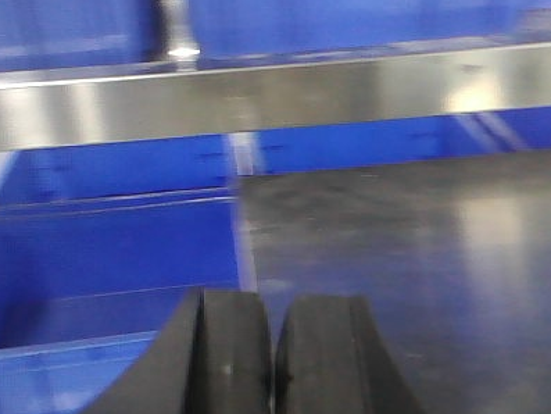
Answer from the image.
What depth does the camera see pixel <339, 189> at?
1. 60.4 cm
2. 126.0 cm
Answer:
1
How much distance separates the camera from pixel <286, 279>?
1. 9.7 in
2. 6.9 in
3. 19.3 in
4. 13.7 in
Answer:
3
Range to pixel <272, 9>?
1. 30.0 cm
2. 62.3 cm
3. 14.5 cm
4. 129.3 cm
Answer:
2
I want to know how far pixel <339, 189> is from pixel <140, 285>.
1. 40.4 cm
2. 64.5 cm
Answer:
2
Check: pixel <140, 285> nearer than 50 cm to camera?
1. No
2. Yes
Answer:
1
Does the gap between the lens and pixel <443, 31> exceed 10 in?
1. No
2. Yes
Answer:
2
